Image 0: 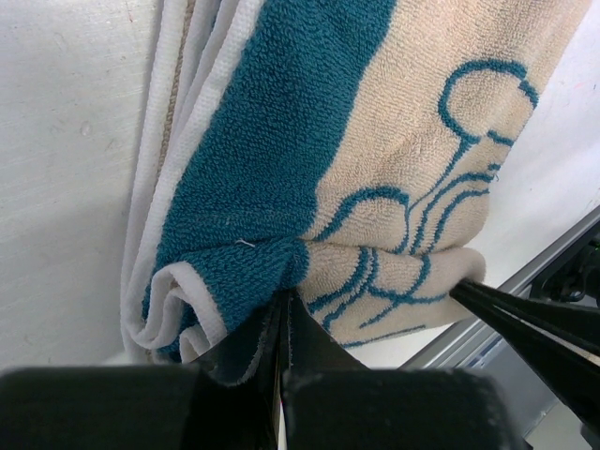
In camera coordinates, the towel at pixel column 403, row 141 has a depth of 5.6 inches.
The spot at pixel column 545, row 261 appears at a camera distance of 15.1 inches.
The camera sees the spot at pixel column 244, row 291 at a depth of 4.3 inches.
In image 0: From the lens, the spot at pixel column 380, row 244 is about 6.0 inches away.
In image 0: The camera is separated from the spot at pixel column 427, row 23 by 4.9 inches.
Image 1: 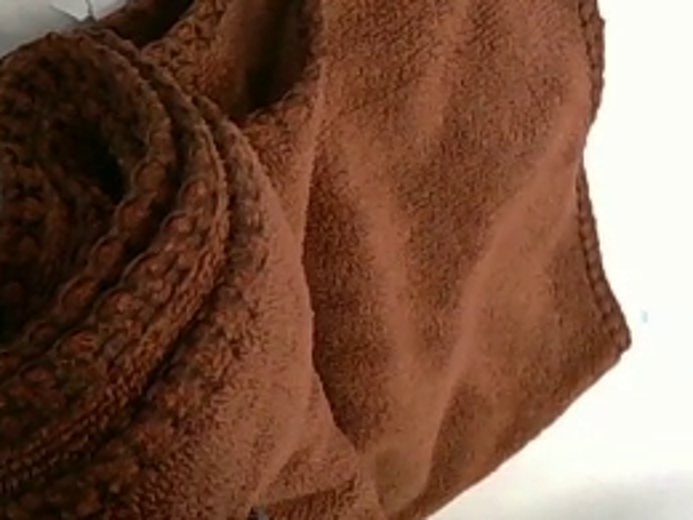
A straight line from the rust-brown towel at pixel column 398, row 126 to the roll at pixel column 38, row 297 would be 3.3 inches long.
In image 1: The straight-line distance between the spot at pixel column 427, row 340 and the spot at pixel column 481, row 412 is 1.5 inches.
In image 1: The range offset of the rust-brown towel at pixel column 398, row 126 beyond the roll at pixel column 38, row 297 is 2.7 inches.
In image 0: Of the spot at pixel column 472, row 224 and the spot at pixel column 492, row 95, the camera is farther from the spot at pixel column 472, row 224.
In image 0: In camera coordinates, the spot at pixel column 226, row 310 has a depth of 4.1 inches.
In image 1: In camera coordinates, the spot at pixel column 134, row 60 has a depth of 4.7 inches.
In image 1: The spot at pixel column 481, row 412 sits 9.2 inches from the camera.
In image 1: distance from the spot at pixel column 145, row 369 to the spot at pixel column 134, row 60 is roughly 1.6 inches
